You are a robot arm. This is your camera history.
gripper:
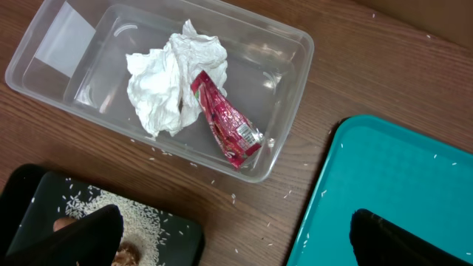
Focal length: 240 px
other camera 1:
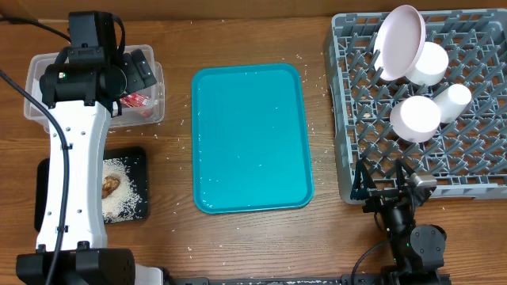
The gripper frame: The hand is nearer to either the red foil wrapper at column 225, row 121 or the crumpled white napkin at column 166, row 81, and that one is the red foil wrapper.
